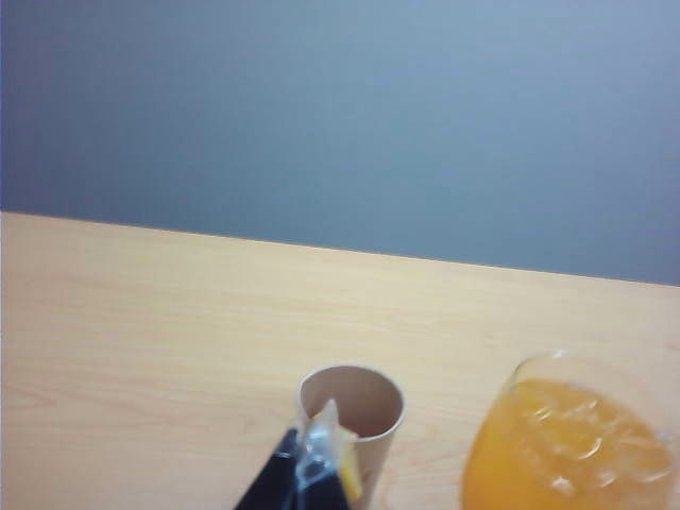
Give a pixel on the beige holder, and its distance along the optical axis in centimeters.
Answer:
(356, 408), 37.2 centimeters

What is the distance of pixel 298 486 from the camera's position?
81 mm

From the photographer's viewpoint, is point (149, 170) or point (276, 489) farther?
point (149, 170)

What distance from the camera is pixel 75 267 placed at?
0.623 meters

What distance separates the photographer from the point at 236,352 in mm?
507

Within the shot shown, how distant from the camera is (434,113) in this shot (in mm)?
686

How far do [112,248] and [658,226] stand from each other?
826 mm

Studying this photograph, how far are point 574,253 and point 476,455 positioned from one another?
0.660 meters

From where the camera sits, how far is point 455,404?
18.77 inches

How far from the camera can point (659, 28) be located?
64.0cm

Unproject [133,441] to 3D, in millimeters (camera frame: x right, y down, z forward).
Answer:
(-174, 149, 391)

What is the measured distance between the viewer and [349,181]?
2.397 feet

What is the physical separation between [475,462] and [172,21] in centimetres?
65.1

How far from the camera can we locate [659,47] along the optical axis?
65.0 cm

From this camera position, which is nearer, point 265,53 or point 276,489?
point 276,489

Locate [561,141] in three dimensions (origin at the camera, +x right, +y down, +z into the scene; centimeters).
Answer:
(30.9, -16.7, 70.5)

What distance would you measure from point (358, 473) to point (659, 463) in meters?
0.186

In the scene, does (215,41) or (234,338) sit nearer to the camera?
(234,338)
